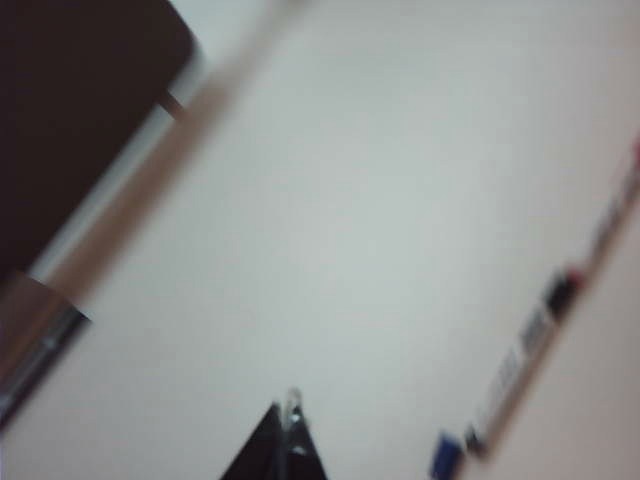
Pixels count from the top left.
depth to pixel 312,360 (m): 0.41
depth to pixel 316,403 (m): 0.39
depth to pixel 599,454 (m): 0.30
depth to pixel 131,181 (m): 0.66
depth to pixel 445,369 (m): 0.36
